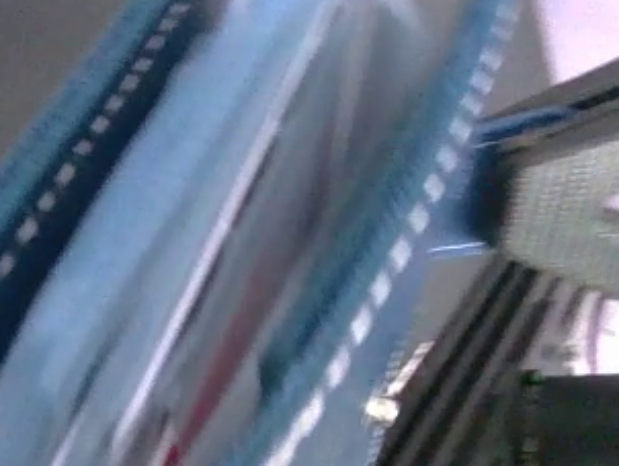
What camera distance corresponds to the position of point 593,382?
40.9 centimetres

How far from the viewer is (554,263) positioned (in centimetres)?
12.8

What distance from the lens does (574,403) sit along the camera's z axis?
403 millimetres

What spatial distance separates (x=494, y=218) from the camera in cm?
12.4

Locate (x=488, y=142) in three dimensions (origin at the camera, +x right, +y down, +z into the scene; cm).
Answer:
(2.6, -1.3, 12.8)

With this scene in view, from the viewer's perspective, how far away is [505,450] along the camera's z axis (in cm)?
39.9

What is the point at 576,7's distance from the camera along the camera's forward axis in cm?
64.4

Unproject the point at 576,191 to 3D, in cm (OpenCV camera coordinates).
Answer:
(3.8, -0.6, 12.3)

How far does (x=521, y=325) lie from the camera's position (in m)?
0.465

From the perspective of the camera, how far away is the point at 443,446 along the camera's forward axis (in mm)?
364

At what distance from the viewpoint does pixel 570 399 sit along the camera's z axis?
40.6 centimetres

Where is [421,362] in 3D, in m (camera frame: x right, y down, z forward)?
(0.048, 0.057, 0.358)

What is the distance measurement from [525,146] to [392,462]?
0.226m
